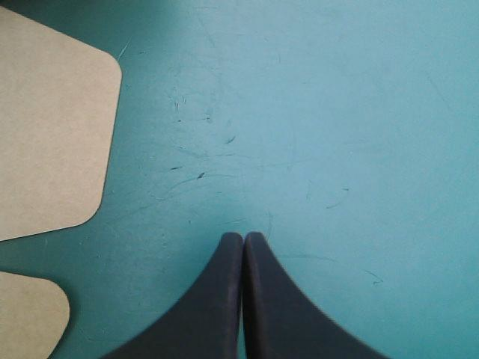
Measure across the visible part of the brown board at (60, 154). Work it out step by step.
Physical size ≈ 13.9 cm
Edge pixels: (60, 34), (60, 228)
Size in the image = 228 - 34 = 194 px
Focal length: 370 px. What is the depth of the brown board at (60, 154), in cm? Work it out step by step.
Distance = focal length · physical size / size in the image = 370 · 13.9 / 194 = 26.5 cm
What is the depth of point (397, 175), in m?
0.267
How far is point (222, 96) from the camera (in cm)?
27.1
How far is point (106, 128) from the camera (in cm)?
26.0
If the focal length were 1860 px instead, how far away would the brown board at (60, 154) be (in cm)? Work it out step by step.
Distance = focal length · physical size / size in the image = 1860 · 13.9 / 194 = 133.3 cm
